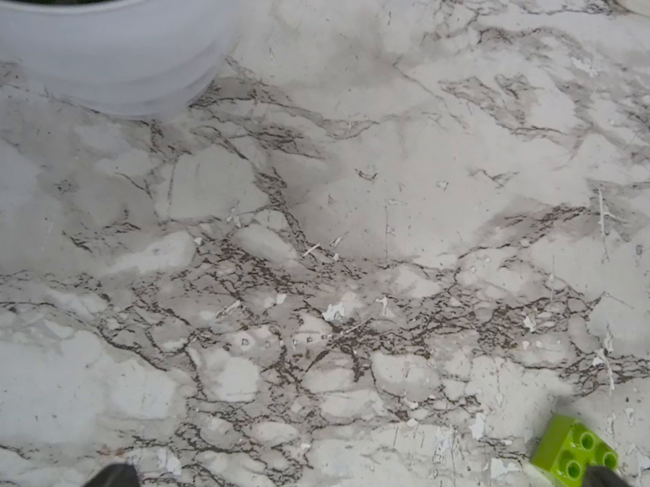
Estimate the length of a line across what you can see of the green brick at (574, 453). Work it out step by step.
True size ≈ 3.4 cm
Opposite edges: (552, 482), (593, 431)
Size in the image = √((593 - 552)² + (482 - 431)²) = 65 px
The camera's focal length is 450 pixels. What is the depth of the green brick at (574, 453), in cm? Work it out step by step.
Distance from the camera = focal length · true size / size in the image = 450 · 3.4 / 65 = 23.5 cm
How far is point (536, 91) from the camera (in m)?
0.304
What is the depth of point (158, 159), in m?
0.244
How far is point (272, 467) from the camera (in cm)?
22.5
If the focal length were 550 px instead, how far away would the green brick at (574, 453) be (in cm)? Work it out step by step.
Distance from the camera = focal length · true size / size in the image = 550 · 3.4 / 65 = 28.8 cm
